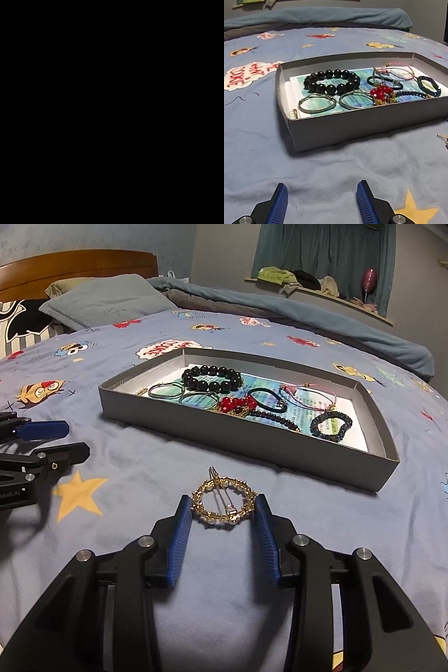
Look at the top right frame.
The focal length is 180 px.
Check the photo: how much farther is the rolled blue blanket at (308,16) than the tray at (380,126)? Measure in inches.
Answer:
34.0 inches.
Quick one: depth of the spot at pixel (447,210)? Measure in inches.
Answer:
4.0 inches.
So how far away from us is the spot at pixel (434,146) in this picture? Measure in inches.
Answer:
6.2 inches.
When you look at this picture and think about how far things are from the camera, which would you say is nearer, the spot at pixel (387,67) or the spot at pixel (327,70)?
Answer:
The spot at pixel (327,70).
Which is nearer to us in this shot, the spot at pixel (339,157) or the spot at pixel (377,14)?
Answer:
The spot at pixel (339,157).
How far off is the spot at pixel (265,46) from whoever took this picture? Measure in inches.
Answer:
23.0 inches.
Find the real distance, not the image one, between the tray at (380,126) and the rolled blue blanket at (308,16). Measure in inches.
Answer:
43.4 inches.
